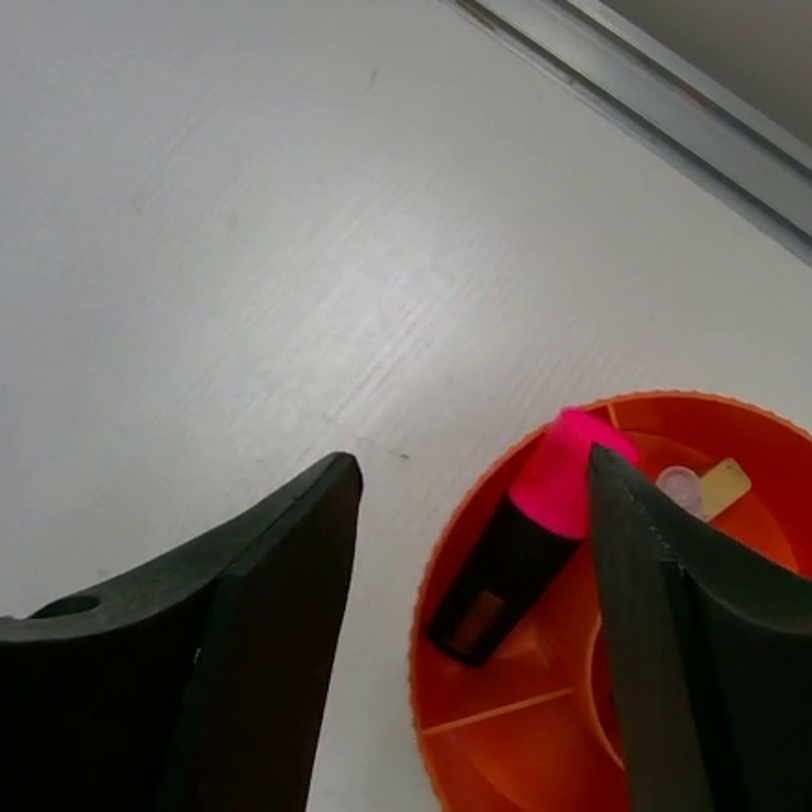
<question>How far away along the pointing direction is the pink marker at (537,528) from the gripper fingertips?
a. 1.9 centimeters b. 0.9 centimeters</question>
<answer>a</answer>
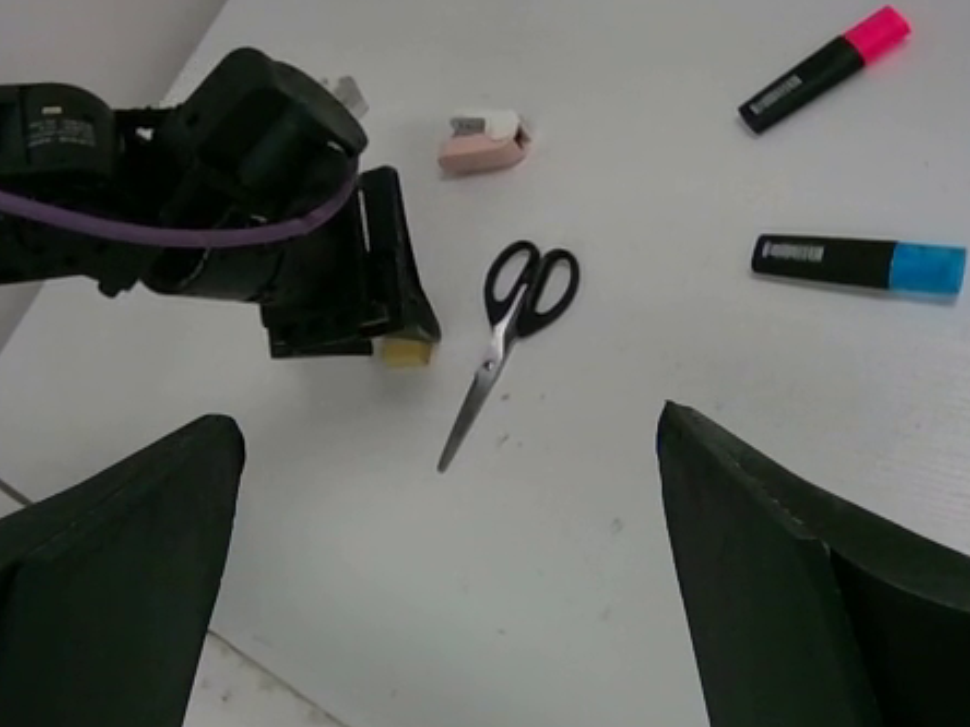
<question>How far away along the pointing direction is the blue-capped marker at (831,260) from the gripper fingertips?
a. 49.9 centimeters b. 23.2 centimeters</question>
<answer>b</answer>
